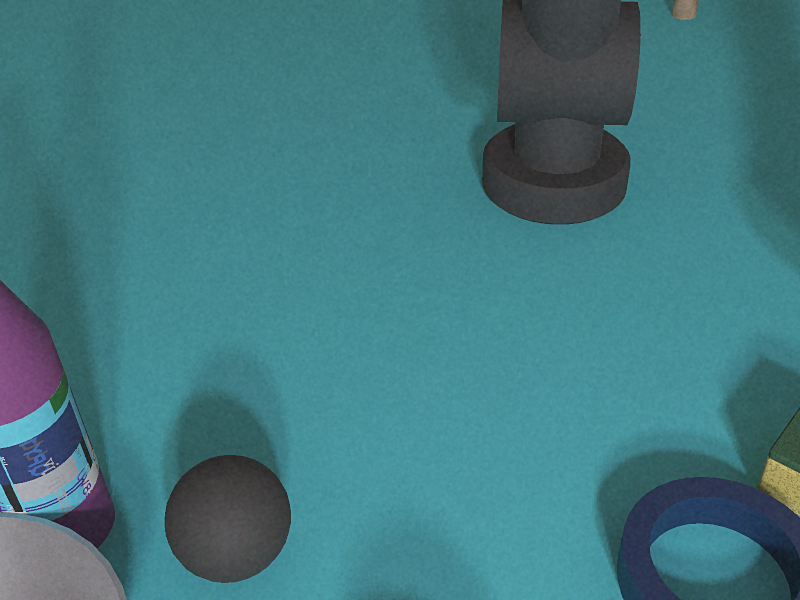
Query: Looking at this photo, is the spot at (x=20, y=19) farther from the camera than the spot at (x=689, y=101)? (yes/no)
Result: yes
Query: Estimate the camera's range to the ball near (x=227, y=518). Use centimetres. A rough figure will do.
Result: Close to 45cm.
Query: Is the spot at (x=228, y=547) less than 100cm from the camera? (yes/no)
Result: yes
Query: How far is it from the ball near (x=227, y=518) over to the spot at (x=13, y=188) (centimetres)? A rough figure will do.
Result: Best guess: 49cm.
